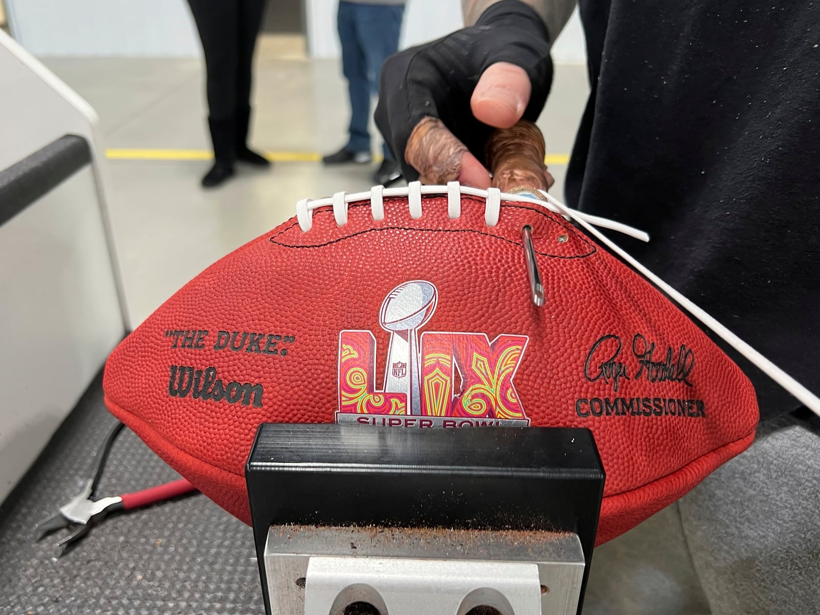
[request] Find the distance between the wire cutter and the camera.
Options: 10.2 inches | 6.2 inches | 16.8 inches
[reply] 16.8 inches
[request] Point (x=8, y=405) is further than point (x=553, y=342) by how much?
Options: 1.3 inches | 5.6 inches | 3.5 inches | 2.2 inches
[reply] 3.5 inches
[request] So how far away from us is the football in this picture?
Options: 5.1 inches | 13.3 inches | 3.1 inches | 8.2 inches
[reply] 13.3 inches
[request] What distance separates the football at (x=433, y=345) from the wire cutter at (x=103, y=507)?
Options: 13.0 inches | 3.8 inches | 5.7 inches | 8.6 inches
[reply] 8.6 inches
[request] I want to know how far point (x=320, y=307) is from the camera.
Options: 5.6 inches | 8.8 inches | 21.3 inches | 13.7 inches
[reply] 13.7 inches
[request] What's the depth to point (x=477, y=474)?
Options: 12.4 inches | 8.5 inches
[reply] 12.4 inches
